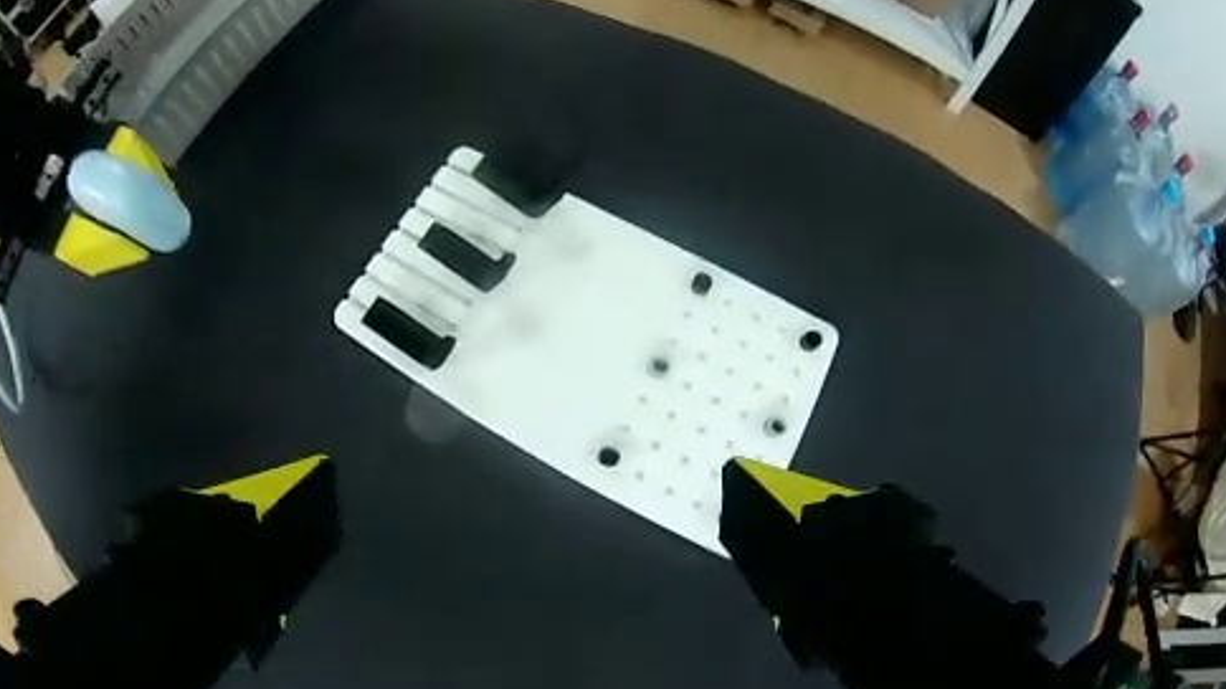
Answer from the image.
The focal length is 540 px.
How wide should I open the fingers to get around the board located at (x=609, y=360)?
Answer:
approx. 6.2 inches
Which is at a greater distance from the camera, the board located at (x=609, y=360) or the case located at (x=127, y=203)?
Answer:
the board
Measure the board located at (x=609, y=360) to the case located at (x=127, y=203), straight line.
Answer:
approx. 10.3 inches
